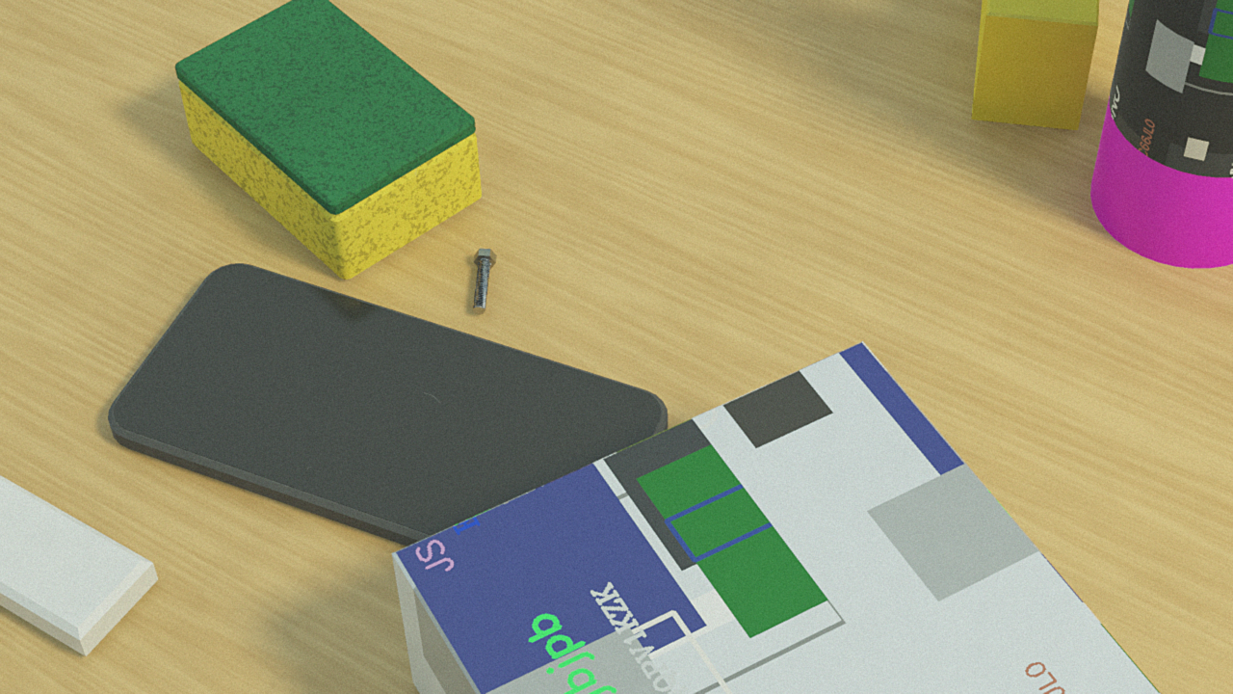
What is the true 3D distance from the phone near (x=364, y=407) to the surface at (x=917, y=336) (inches)? A rough figure will do. Leave out the unit. -> 7
distance camera the bolt near (x=483, y=278)
Measure in inches. A rough figure will do. Leave out the unit. -> 27
For my depth test, please say which of the surface at (x=917, y=336) and the surface at (x=431, y=632) is the farther object. -> surface at (x=917, y=336)
please estimate depth for the sponge near (x=330, y=133)
Measure in inches. A rough figure will do. Leave out the unit. -> 26
Estimate depth: the phone near (x=364, y=407). Measure in inches. A rough figure will do. Leave out the unit. -> 25
From the camera, how far is the surface at (x=776, y=584) (inches)? A rough figure will do. Leave out the unit. -> 21
What's the depth of the surface at (x=782, y=441) in this frame (inches)? A rough figure will do. Leave out the unit. -> 22
From the surface at (x=782, y=441), how far is the sponge near (x=330, y=133) (inches)? A rough figure will do. Leave out the unit. -> 8
